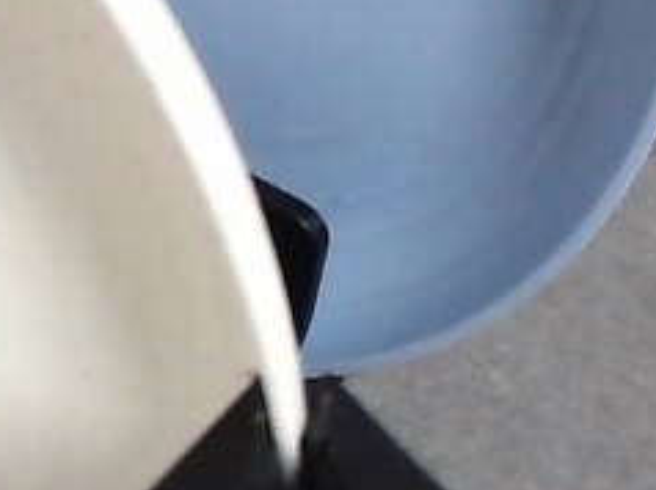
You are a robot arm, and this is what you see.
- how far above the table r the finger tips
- about 155 mm
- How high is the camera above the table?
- about 273 mm
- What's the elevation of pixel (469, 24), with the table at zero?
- about 106 mm
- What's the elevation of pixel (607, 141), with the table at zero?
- about 109 mm
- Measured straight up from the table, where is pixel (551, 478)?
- about 0 mm
